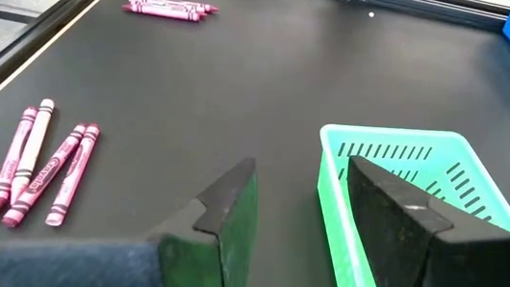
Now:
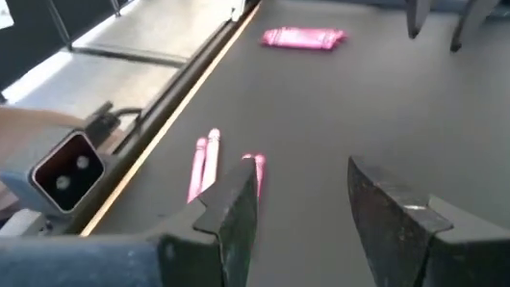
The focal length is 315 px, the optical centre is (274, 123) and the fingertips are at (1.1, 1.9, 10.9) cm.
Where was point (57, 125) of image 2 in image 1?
out of view
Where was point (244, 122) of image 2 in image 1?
[87, 92]
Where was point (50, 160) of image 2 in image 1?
out of view
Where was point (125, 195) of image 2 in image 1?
out of view
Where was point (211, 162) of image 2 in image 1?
[37, 133]
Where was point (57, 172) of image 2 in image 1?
out of view
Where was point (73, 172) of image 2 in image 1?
out of view
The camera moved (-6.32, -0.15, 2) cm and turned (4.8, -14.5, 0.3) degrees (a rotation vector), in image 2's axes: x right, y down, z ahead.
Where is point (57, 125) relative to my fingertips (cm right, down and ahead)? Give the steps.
Match in image 1: out of view, so can't triangulate
Depth ~ 20.6 cm
Right of the camera ~ -14.4 cm
Down from the camera ~ 0.1 cm
Offset = (right, down, depth) - fingertips = (-14.4, 0.1, 20.6) - (1.1, 1.9, 10.9) = (-15.5, -1.8, 9.7) cm
Between the fingers? no
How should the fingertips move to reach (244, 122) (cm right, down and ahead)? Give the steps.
Match in image 1: (87, 92)
Lens distortion: small
With the camera's turn undone = (87, 92) rotated by (-4.8, 14.5, -0.3) degrees = (183, 121)
Disparity in x = 183 - 244 = -61 px
Pixels from centre = 183 - 274 = -91 px
Depth = (focal length * move right - pixels from centre * move ahead) / disparity = (315 * (-6.32) - (-91) * 2) / (-61) = (-1990.8 - (-182)) / (-61) = -1808.8 / (-61) = 29.7 cm
Right of the camera = (x - centre x) * depth / focal length = (244 - 274) * 29.7 / 315 = -2.8 cm
Down from the camera = (y - centre y) * depth / focal length = (122 - 123) * 29.7 / 315 = -0.1 cm
Offset = (right, down, depth) - fingertips = (-2.8, -0.1, 29.7) - (1.1, 1.9, 10.9) = (-3.9, -2.0, 18.8) cm
Between the fingers? no
